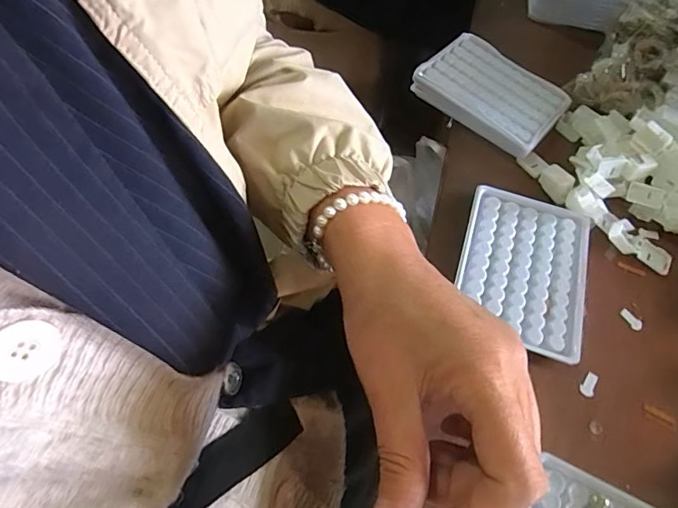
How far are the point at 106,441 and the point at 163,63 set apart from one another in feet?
0.551

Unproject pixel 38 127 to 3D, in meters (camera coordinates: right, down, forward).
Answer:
(-0.104, -0.045, 0.173)

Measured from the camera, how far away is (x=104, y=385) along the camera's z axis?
22.3 cm

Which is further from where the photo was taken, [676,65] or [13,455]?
[676,65]

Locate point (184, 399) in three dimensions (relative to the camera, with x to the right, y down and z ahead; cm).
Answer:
(-8.0, 7.7, 26.0)

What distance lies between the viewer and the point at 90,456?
212mm

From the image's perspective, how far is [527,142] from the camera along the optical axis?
39.7 centimetres

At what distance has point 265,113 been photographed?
28.4 centimetres

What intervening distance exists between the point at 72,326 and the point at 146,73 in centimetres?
11.2

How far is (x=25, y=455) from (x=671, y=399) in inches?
14.71

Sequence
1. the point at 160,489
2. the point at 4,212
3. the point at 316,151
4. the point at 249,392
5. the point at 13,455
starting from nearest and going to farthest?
the point at 4,212 < the point at 13,455 < the point at 160,489 < the point at 316,151 < the point at 249,392

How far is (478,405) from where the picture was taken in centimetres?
18.0

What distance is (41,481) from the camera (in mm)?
205

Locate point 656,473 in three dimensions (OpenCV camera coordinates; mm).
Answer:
(205, 141, 291)

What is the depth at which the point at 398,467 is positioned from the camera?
0.637 feet

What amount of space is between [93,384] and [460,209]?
293 mm

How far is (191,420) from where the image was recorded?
0.262 metres

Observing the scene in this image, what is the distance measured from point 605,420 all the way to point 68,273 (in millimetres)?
326

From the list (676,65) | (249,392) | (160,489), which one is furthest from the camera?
(676,65)

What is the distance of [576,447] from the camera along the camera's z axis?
299 mm

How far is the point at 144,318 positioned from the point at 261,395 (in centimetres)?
16.0

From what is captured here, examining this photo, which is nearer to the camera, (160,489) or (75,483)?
(75,483)

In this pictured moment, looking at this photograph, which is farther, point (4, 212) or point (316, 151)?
point (316, 151)
